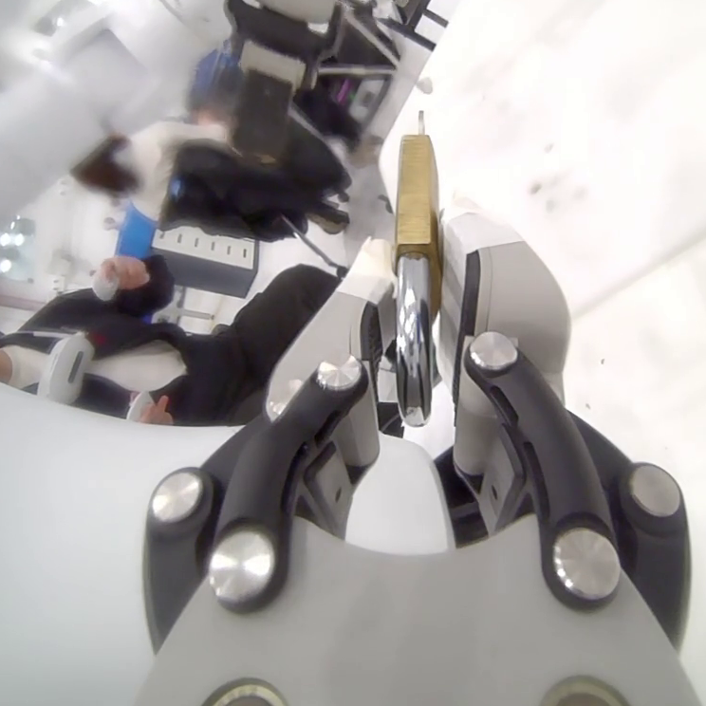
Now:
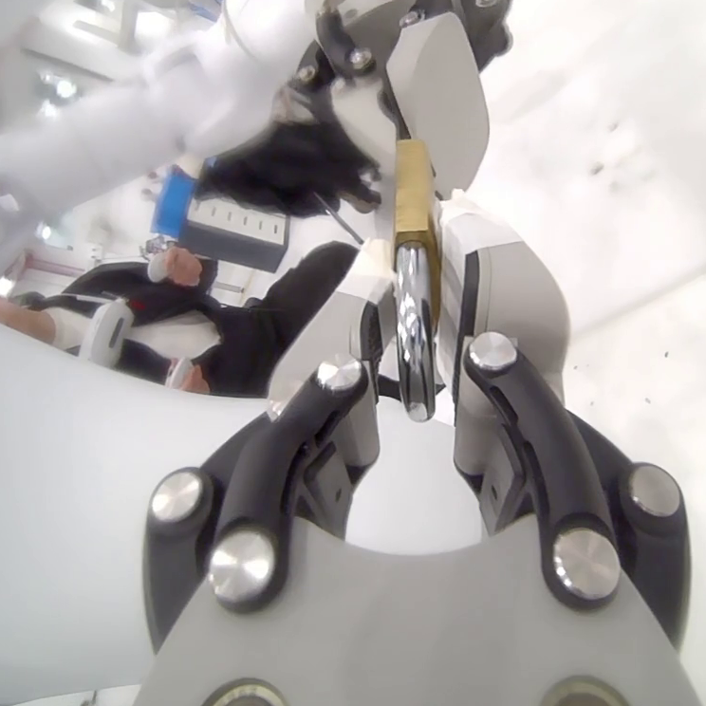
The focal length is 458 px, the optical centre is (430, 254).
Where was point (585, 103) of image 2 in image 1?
[525, 126]
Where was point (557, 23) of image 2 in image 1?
[499, 50]
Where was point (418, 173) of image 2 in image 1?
moved
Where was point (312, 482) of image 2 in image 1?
on the gripper
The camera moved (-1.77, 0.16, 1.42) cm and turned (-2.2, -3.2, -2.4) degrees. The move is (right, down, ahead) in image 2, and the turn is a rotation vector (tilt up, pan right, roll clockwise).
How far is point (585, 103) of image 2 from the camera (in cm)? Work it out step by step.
Same point in image 1: (525, 126)
Lens distortion: small
Without the rotation = (525, 126) rotated by (2.2, 3.2, 2.4) degrees = (559, 110)
Shift in x = 559 − 585 = -26 px
Pixels from centre = 559 − 430 = 129 px
Depth = (focal length × move right − pixels from centre × move ahead) ÷ shift = (458 × (-1.77) − 129 × 1.42) ÷ (-26) = (-810.66 − 183.18) ÷ (-26) = -993.84 ÷ (-26) = 38.2 cm
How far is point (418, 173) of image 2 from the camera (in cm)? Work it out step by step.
Same point in image 1: it moved, so can't triangulate
Depth ≈ 12.9 cm
